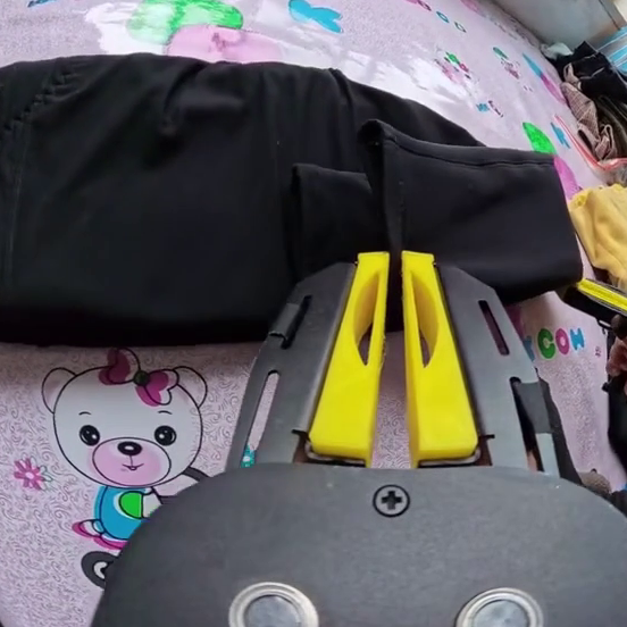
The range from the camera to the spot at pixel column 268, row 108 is 240 mm.
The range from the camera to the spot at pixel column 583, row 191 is 550 mm.
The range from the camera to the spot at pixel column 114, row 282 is 189 mm.
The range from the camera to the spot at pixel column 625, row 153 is 704 mm.
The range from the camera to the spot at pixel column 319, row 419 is 74 mm.
